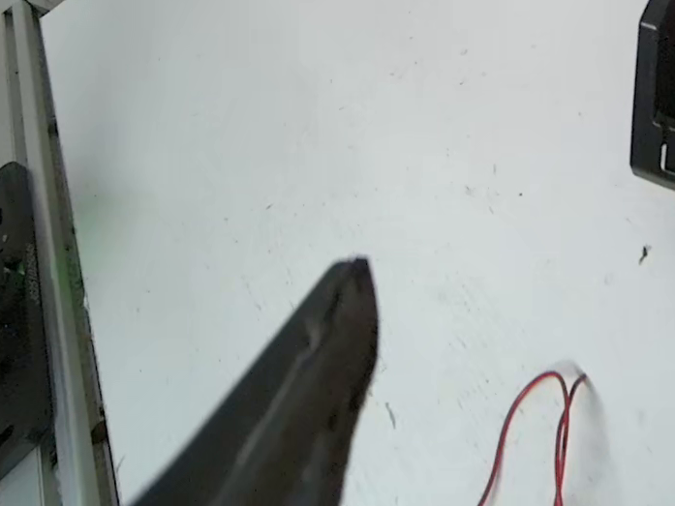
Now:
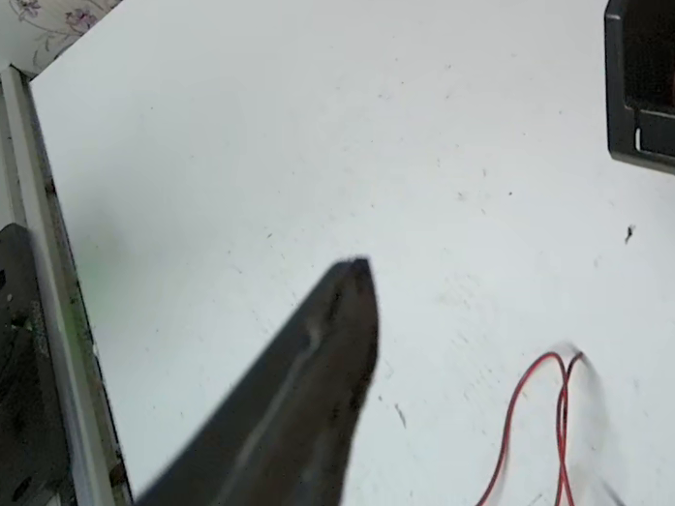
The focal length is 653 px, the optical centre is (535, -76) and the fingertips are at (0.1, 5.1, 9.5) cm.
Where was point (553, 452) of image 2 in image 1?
[548, 477]
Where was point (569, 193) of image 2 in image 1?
[584, 203]
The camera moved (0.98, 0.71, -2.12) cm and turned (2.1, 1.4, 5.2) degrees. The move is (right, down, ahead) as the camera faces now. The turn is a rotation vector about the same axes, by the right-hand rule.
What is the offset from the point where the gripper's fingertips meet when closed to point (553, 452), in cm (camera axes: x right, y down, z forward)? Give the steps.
Same point in image 1: (548, 477)
Lens distortion: small
With the camera's turn undone = (548, 477) rotated by (-2.1, -1.4, -5.2) degrees = (585, 516)
Disparity in y = 516 - 452 = 64 px
Pixels from centre = 516 - (-76) = 592 px
Depth = (focal length * move down - pixels from centre * move ahead) / disparity = (653 * 0.71 - 592 * (-2.12)) / 64 = (463.63 - (-1255.04)) / 64 = 1718.67 / 64 = 26.9 cm
Right of the camera: about 0.7 cm
Down from the camera: about 20.4 cm
Offset = (right, down, depth) - fingertips = (0.7, 20.4, 26.9) - (0.1, 5.1, 9.5) = (0.6, 15.3, 17.4) cm
Between the fingers? no
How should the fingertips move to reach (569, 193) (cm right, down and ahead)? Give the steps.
Same point in image 1: (584, 203)
Lens distortion: small
With the camera's turn undone = (584, 203) rotated by (-2.1, -1.4, -5.2) degrees = (595, 226)
Disparity in y = 226 - 193 = 33 px
Pixels from centre = 226 - (-76) = 302 px
Depth = (focal length * move down - pixels from centre * move ahead) / disparity = (653 * 0.71 - 302 * (-2.12)) / 33 = (463.63 - (-640.24)) / 33 = 1103.87 / 33 = 33.5 cm
Right of the camera: about 1.7 cm
Down from the camera: about 12.9 cm
Offset = (right, down, depth) - fingertips = (1.7, 12.9, 33.5) - (0.1, 5.1, 9.5) = (1.6, 7.8, 24.0) cm
Between the fingers? no
